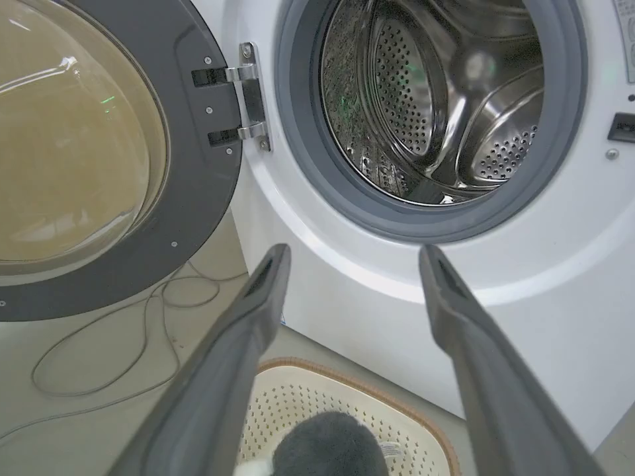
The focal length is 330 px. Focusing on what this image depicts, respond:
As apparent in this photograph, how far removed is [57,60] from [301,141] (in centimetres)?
25.6

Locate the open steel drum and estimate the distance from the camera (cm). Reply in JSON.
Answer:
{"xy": [436, 100], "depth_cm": 64.8}

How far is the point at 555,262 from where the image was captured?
30.0cm

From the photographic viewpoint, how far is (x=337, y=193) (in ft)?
1.460

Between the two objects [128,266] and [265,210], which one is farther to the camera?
[265,210]

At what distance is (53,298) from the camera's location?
432 mm

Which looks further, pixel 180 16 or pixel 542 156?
pixel 180 16

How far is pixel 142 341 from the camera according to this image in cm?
75.0

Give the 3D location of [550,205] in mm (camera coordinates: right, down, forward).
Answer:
(217, -31, 283)

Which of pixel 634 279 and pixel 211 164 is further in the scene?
pixel 211 164

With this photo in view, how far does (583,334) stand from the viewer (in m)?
0.300

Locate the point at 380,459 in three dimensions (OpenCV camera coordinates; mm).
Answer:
(77, 271, 390)

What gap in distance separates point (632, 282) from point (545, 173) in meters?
0.120

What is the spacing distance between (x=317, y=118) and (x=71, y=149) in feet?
0.944

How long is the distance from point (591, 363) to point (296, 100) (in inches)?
17.93

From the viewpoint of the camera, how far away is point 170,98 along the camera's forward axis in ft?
1.271

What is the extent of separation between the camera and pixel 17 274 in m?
0.395

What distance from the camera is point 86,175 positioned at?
37.2 centimetres
